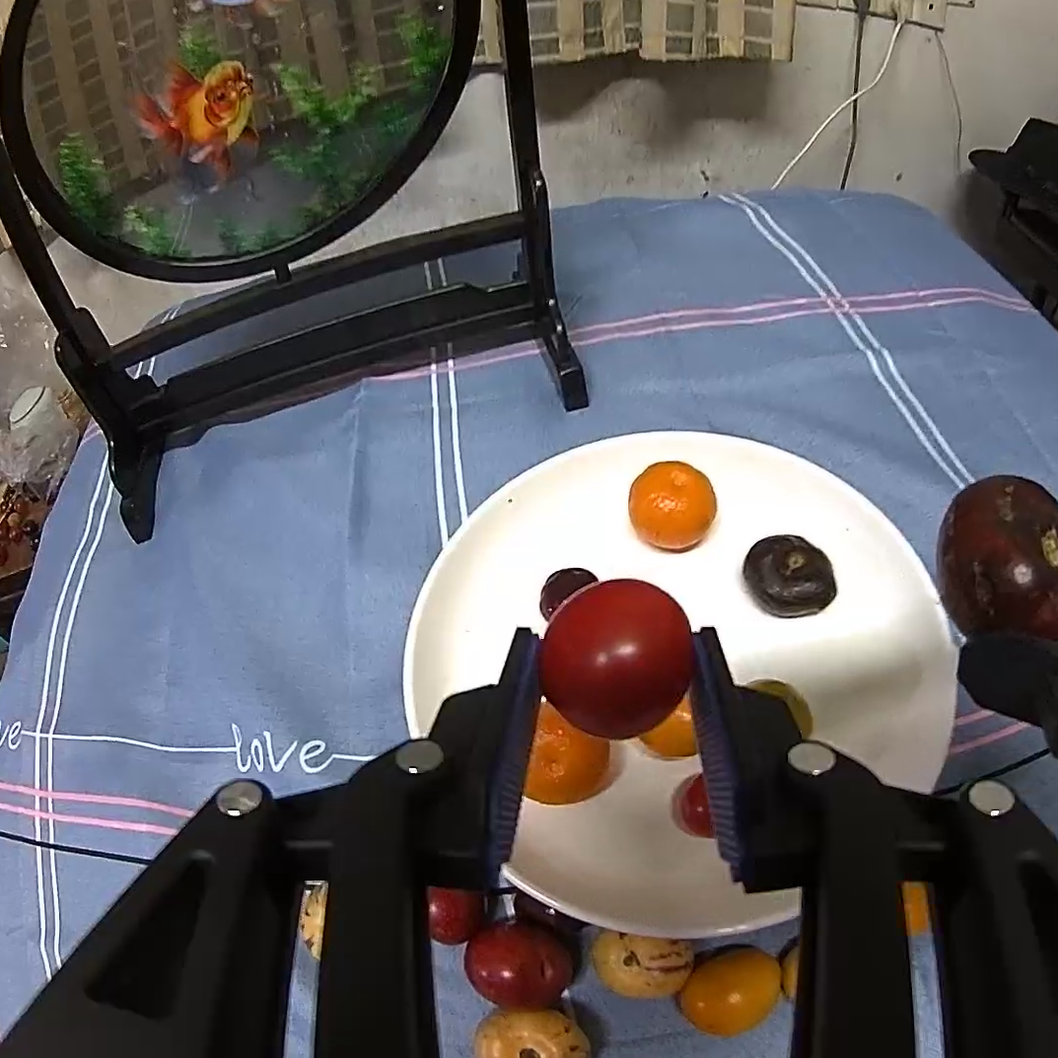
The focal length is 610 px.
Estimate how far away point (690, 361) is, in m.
0.415
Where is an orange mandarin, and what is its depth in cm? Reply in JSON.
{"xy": [672, 507], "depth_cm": 29.8}
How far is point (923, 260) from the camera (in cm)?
48.7
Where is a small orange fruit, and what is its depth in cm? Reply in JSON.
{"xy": [729, 990], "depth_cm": 16.7}
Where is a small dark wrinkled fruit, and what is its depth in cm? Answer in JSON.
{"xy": [788, 576], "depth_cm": 28.3}
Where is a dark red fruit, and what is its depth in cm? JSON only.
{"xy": [520, 965], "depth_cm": 17.3}
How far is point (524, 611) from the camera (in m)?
0.297
